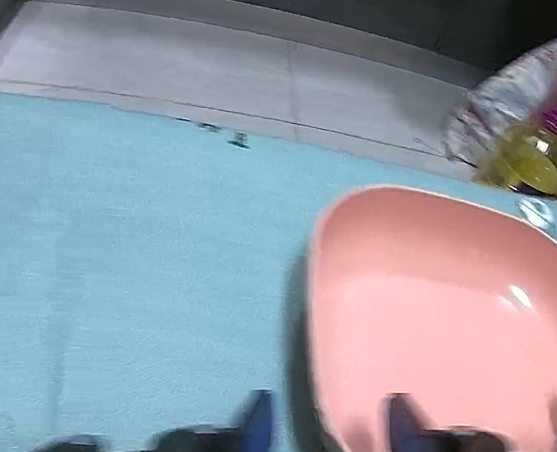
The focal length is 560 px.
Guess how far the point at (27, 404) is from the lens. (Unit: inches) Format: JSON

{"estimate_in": 6.0}

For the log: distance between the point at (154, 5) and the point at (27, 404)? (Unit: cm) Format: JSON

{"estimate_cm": 128.0}

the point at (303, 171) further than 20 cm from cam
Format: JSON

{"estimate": true}

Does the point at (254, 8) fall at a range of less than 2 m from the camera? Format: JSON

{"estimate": true}

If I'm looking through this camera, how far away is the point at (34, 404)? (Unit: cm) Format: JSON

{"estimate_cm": 15.3}

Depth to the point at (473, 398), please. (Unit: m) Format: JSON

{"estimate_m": 0.193}

